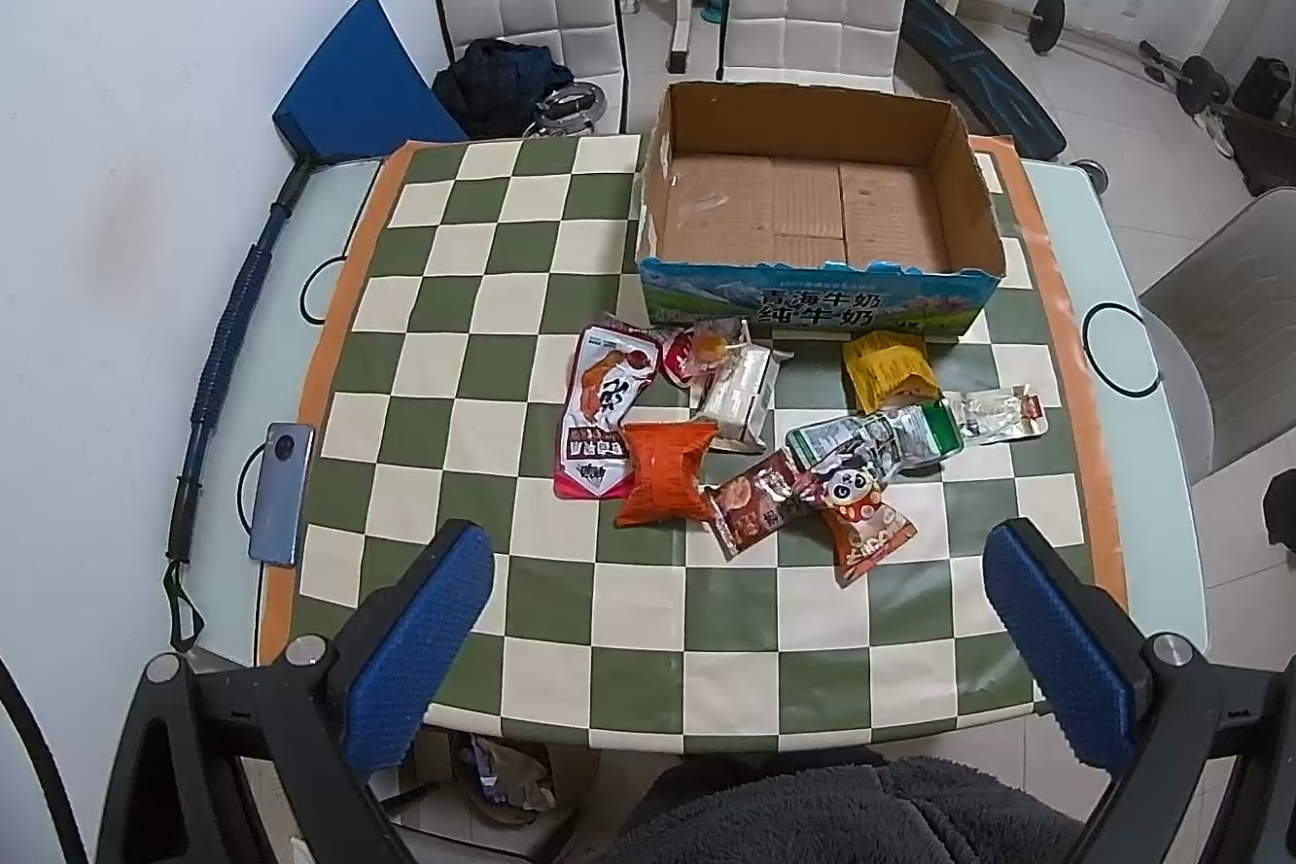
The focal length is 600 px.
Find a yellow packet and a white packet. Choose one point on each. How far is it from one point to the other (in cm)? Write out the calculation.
Yellow packet: at (891, 371), depth ≈ 54.6 cm
White packet: at (738, 394), depth ≈ 53.6 cm
Gap in the image plane ≈ 14.4 cm
Depth gap = 54.6 - 53.6 = 1.0 cm
Distance = √(gap in the image plane² + depth gap²) = √(14.4² + 1.0²) = 14.4 cm
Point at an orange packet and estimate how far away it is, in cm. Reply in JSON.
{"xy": [667, 471], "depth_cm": 48.7}
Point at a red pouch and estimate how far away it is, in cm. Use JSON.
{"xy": [604, 413], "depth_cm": 54.5}
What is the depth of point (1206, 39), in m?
2.008
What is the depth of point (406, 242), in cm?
63.7
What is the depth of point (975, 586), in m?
0.485
